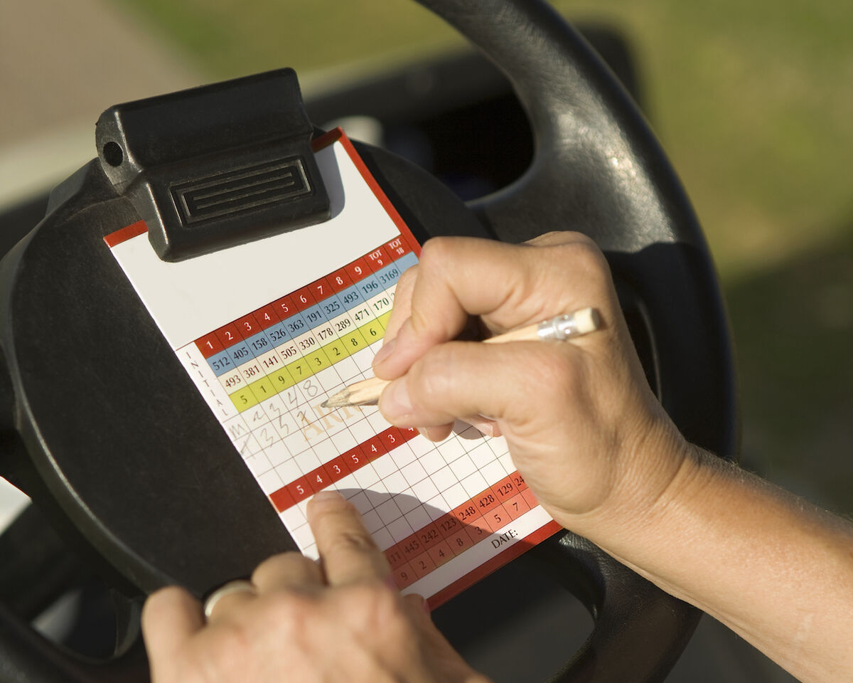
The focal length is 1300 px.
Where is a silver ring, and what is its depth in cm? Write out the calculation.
Pixel: (227, 592)
Edges: (204, 607), (250, 581)
Size in pixels = √((250 - 204)² + (607 - 581)²) = 53 px
Actual size ≈ 1.9 cm
Distance from the camera = focal length · actual size / size in pixels = 1300 · 1.9 / 53 = 46.6 cm
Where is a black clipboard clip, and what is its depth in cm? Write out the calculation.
Pixel: (216, 163)
Edges: (102, 163), (315, 162)
Size in pixels = √((315 - 102)² + (163 - 162)²) = 213 px
Actual size ≈ 8.2 cm
Distance from the camera = focal length · actual size / size in pixels = 1300 · 8.2 / 213 = 50.0 cm
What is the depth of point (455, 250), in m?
0.48
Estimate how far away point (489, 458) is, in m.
0.51
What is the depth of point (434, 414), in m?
0.48
